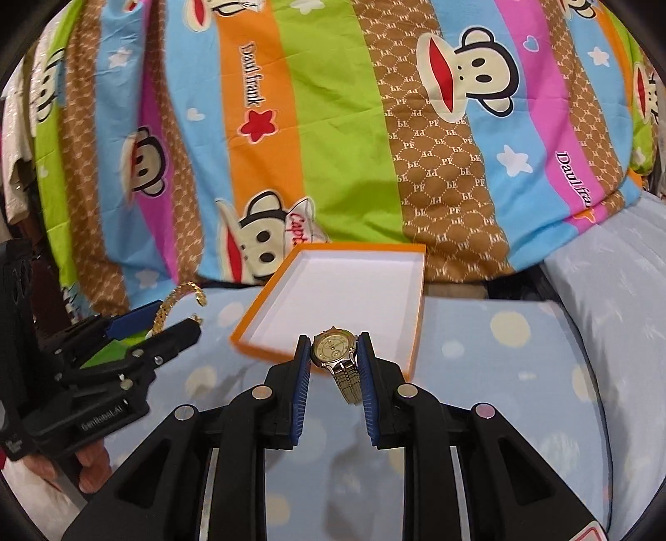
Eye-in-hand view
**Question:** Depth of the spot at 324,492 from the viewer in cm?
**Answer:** 16.0 cm.

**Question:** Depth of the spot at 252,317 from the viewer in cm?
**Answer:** 32.0 cm.

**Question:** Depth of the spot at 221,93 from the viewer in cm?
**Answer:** 35.4 cm.

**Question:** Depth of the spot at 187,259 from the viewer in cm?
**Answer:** 48.8 cm.

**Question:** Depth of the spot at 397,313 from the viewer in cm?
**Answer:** 30.1 cm.

